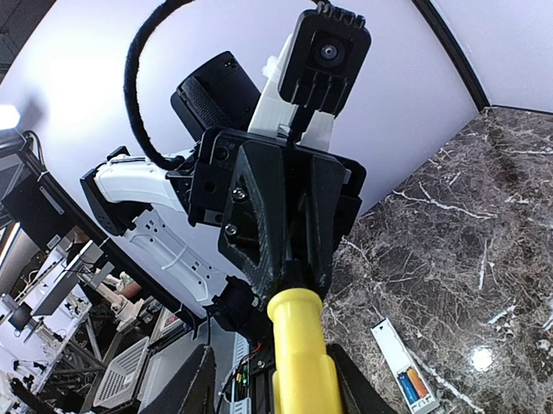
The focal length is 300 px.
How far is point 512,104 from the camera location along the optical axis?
0.508 m

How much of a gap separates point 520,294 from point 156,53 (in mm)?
775

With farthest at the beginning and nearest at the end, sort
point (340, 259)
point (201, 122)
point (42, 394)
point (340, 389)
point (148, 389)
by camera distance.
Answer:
point (42, 394) > point (148, 389) > point (340, 259) > point (201, 122) > point (340, 389)

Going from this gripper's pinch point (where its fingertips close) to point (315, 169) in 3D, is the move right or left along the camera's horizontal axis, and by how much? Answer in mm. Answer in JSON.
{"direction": "right", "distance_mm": 23}

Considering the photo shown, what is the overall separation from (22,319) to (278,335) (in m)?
3.661

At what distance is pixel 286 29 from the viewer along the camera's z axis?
0.563 m

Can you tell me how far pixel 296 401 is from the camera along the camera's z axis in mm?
63

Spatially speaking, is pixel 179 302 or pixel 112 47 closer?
pixel 112 47

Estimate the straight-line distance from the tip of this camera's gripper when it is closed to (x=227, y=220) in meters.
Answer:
0.083

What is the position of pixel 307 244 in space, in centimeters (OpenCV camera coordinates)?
(1.6, 1.5, 11.9)

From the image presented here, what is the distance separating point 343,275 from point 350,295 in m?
0.061

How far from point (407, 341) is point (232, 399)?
1.094 feet

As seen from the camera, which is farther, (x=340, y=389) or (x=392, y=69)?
(x=392, y=69)

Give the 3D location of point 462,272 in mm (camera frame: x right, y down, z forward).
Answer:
(276, 91, 351)

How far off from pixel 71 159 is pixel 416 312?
0.810 metres

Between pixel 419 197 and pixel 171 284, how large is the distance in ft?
2.154

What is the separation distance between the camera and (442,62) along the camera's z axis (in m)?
0.597

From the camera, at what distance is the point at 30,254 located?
4.168 metres

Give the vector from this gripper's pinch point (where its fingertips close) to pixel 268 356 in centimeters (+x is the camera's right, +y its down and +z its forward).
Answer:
(0.0, 21.9, 40.0)

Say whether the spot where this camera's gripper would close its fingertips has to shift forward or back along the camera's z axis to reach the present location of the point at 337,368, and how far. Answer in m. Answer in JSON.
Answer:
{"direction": "back", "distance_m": 0.019}

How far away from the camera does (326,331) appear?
1.529ft

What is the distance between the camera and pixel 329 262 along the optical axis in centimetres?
10.6

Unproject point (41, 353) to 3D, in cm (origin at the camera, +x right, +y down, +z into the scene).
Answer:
(-242.4, 155.4, 224.8)

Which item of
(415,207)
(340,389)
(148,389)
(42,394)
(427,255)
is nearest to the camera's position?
(340,389)

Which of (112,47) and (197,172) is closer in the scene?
(197,172)

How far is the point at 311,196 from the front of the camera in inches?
5.19

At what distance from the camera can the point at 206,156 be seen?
0.539 feet
